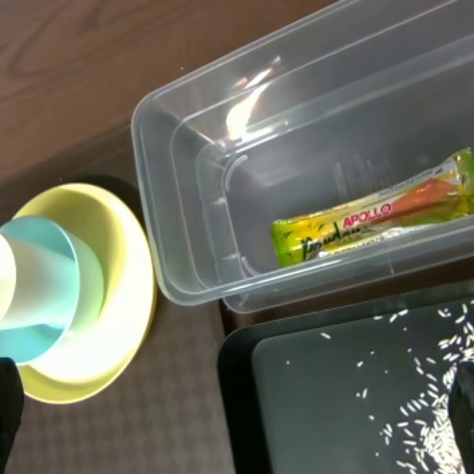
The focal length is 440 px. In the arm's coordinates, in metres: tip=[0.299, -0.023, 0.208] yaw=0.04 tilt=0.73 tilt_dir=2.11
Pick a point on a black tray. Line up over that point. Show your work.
Black tray: at (304, 434)
Spot straight below the gripper: (357, 350)
Gap right in the image ≈ -0.037 m
Gap up in the image ≈ -0.057 m
Image right, in the arm's axes = (cos(yaw), sin(yaw)) = (cos(0.04), sin(0.04)) = (0.999, 0.040)
Image up, in the arm's axes = (-sin(yaw), cos(yaw)) = (-0.040, 0.999)
Move = gap right × image right + gap up × image up = -0.037 × (0.999, 0.040) + (-0.057) × (-0.040, 0.999) = (-0.035, -0.058) m
Target = tip + move = (0.299, -0.023) + (-0.035, -0.058) = (0.264, -0.081) m
Length of the move = √((-0.035)² + (-0.058)²) = 0.068 m
Lined up before moving (within 0.02 m)? 0.068 ≥ 0.02, so no
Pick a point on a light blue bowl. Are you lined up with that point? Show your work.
Light blue bowl: at (22, 343)
Spot straight below the gripper: (357, 350)
Gap right in the image ≈ -0.264 m
Gap up in the image ≈ -0.001 m
Image right, in the arm's axes = (cos(yaw), sin(yaw)) = (cos(0.04), sin(0.04)) = (0.999, 0.040)
Image up, in the arm's axes = (-sin(yaw), cos(yaw)) = (-0.040, 0.999)
Move = gap right × image right + gap up × image up = -0.264 × (0.999, 0.040) + (-0.001) × (-0.040, 0.999) = (-0.264, -0.012) m
Target = tip + move = (0.299, -0.023) + (-0.264, -0.012) = (0.035, -0.035) m
Length of the move = √((-0.264)² + (-0.012)²) = 0.264 m
Lined up (within 0.02 m)? 0.264 ≥ 0.02, so no
